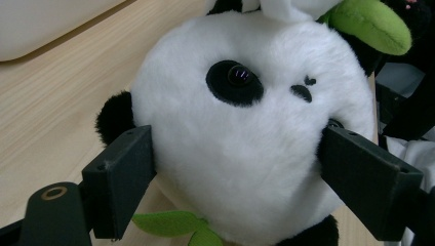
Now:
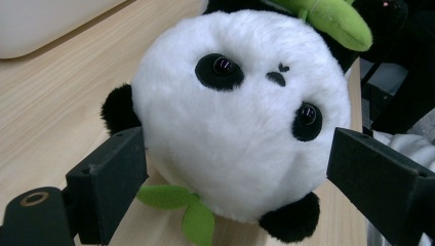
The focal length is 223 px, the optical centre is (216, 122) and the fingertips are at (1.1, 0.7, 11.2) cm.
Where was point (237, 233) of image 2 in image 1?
out of view
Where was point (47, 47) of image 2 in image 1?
[43, 49]
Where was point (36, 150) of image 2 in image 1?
[26, 160]
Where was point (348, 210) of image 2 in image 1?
[363, 231]
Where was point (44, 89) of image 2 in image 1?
[38, 94]
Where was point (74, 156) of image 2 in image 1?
[66, 167]
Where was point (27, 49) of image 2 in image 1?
[22, 51]
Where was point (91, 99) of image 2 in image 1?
[87, 106]
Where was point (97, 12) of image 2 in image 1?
[97, 12]
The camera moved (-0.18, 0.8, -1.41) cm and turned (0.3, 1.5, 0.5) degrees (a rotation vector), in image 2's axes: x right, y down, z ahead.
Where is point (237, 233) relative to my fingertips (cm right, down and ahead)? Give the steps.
Same point in image 1: out of view, so can't triangulate
Depth ≈ 15.5 cm
Right of the camera = (x - centre x) × depth / focal length = (237 - 216) × 15.5 / 223 = 1.5 cm
Down from the camera = (y - centre y) × depth / focal length = (233 - 122) × 15.5 / 223 = 7.7 cm
Offset = (right, down, depth) - fingertips = (1.5, 7.7, 15.5) - (1.1, 0.7, 11.2) = (0.4, 7.0, 4.3) cm
If I closed now, would that point be between the fingertips? no
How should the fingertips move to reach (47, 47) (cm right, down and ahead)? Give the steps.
Same point in image 1: (43, 49)
Lens distortion: small
Without the rotation = (43, 49) rotated by (-0.3, -1.5, -0.5) degrees = (33, 50)
Parallax in x = 33 - 47 = -14 px
Pixels from centre = 33 - 216 = -183 px
Depth = (focal length × move right - pixels from centre × move ahead) / parallax = (223 × (-0.18) - (-183) × (-1.41)) / (-14) = (-40.14 - 258.03) / (-14) = -298.17 / (-14) = 21.3 cm
Right of the camera ≈ -16.3 cm
Down from the camera ≈ -7.3 cm
Offset = (right, down, depth) - fingertips = (-16.3, -7.3, 21.3) - (1.1, 0.7, 11.2) = (-17.4, -8.0, 10.1) cm
If I closed now, would that point be between the fingertips? no
